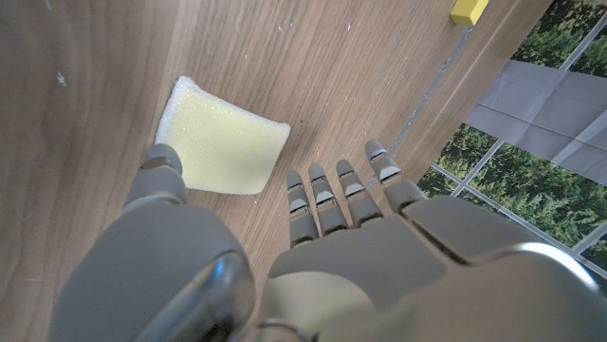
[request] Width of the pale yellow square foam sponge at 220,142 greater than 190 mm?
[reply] no
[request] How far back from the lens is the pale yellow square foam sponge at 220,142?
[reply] 17.9 cm
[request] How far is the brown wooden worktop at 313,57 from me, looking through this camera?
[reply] 19.4 cm
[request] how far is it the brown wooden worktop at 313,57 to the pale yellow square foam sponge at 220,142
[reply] 11.1 cm
